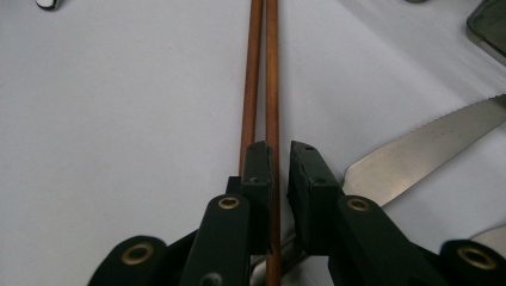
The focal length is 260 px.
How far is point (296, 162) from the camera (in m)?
0.086
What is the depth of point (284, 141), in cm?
12.4
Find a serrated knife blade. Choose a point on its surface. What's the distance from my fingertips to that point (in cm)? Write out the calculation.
Where the fingertips would meet: pixel (273, 162), depth ≈ 11.2 cm
Serrated knife blade: pixel (427, 148), depth ≈ 11.2 cm
Forward = object depth − fingertip depth = 11.2 − 11.2 = 0.0 cm
Right of the fingertips ≈ 6.7 cm
Down from the fingertips ≈ -0.6 cm
Distance = √(forward² + right² + down²) = √(0.0² + 6.7² + (-0.6)²) = 6.7 cm
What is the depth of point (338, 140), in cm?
12.3
